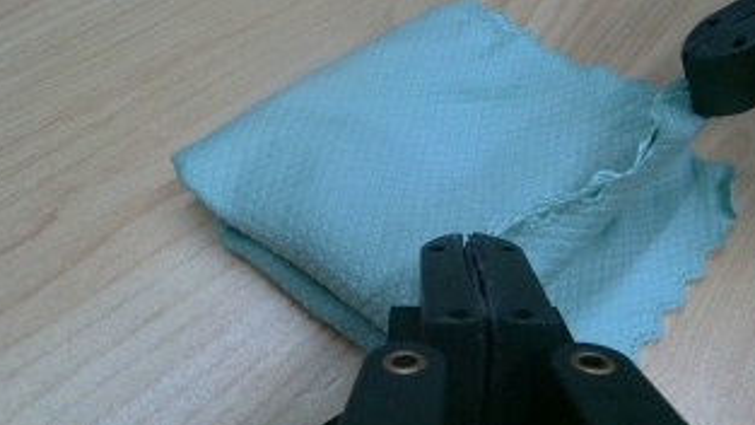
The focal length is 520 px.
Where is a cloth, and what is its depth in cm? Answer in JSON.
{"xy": [454, 134], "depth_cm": 15.5}
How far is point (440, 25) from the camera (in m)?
0.181
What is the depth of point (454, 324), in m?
0.077
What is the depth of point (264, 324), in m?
0.130
